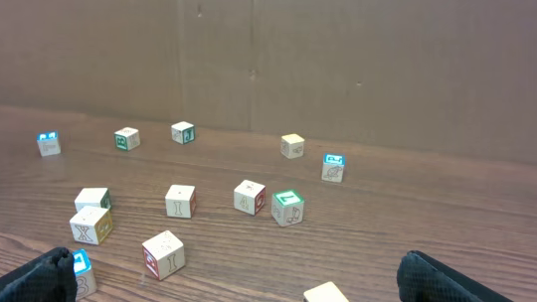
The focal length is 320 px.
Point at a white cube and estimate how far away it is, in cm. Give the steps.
Position in the image: (164, 254)
Opposite edges: (146, 265), (181, 243)
Span in the image = √((181 − 146)² + (265 − 243)²) = 41 px
True span ≈ 4.1 cm
Depth = focal length × true span / span in the image = 320 × 4.1 / 41 = 32.0 cm
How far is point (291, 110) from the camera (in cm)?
60.9
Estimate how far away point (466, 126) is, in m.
0.537
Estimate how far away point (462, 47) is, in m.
0.489
